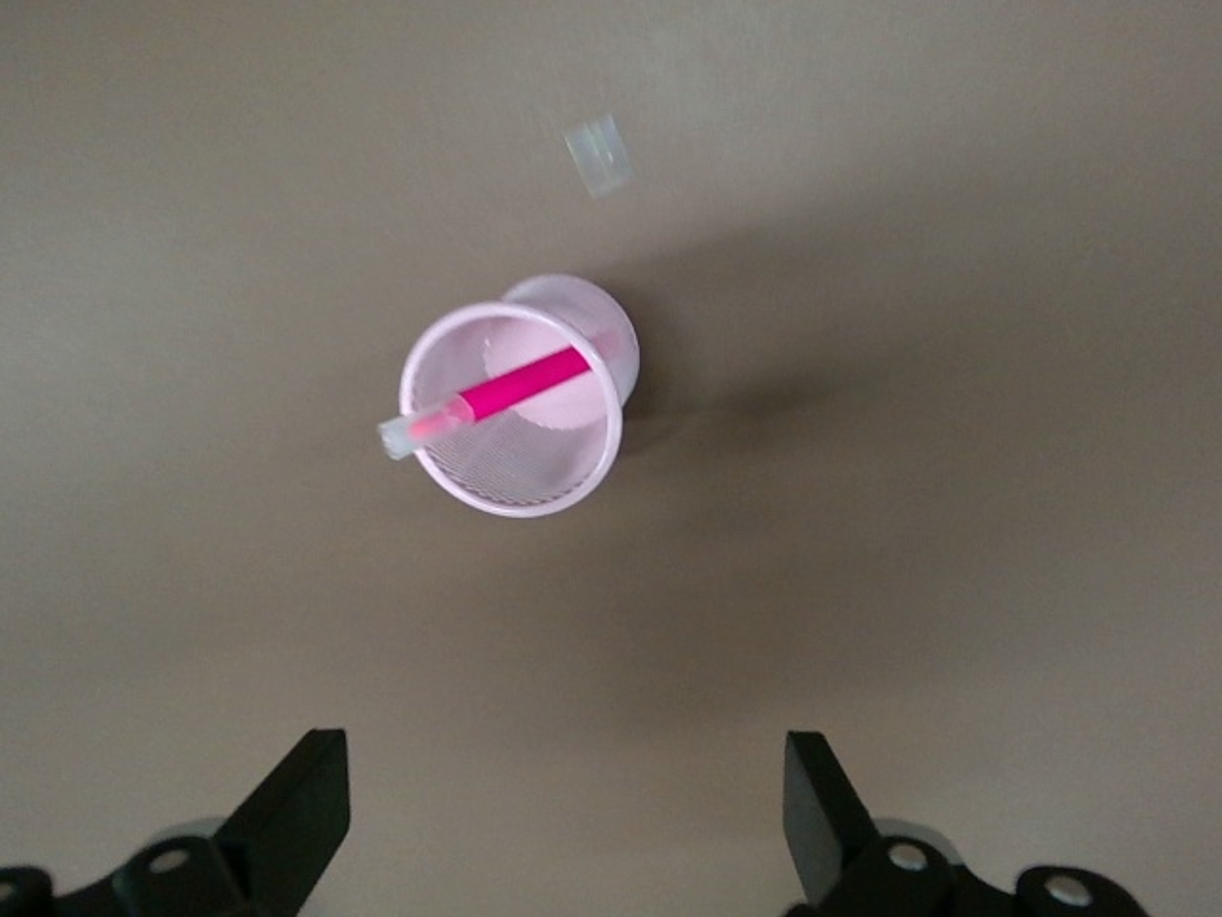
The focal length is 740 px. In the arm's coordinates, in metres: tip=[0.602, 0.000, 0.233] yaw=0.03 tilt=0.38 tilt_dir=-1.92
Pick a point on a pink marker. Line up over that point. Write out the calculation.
Pink marker: pixel (493, 396)
Where the gripper would land: (663, 391)
Error right in the image: about -0.063 m
Error up in the image: about 0.023 m
Image right, in the arm's axes = (cos(yaw), sin(yaw)) = (cos(0.03), sin(0.03)) = (1.000, 0.030)
Image up, in the arm's axes = (-sin(yaw), cos(yaw)) = (-0.030, 1.000)
Move = error right * image right + error up * image up = -0.063 * (1.000, 0.030) + 0.023 * (-0.030, 1.000) = (-0.064, 0.021) m
New position = tip + move = (0.602, 0.000) + (-0.064, 0.021) = (0.538, 0.021) m
Distance to move = sqrt((-0.064)^2 + 0.021^2) = 0.067 m
Lined up before the move (within 0.02 m)? 0.067 >= 0.02, so no
